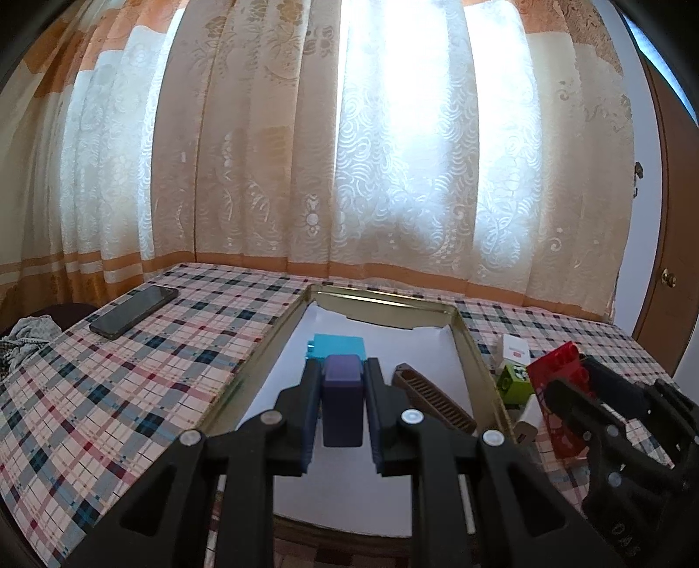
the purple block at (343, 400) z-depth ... 10.7 centimeters.
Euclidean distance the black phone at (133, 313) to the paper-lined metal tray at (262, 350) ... 25.1 centimeters.
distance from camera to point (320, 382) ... 10.8 centimeters.
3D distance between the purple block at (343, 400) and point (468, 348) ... 20.9 centimeters.
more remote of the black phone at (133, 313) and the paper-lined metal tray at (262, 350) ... The black phone.
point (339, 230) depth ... 48.0 centimeters.
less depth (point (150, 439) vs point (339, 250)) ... Point (150, 439).
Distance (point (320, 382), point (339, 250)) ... 41.1 centimeters.
